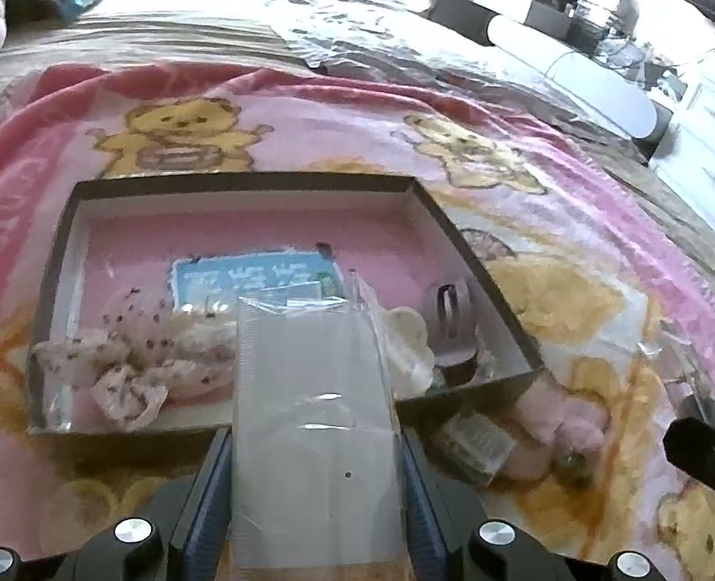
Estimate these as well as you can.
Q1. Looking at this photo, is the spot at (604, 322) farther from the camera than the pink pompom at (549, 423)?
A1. yes

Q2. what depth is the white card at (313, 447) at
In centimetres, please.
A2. about 10.6 centimetres

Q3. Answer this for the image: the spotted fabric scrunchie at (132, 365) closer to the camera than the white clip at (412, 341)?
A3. yes

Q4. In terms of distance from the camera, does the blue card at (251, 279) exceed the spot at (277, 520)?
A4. yes

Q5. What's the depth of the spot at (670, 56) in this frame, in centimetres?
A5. about 157.3 centimetres

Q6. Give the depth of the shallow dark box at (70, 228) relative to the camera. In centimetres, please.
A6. about 29.5 centimetres

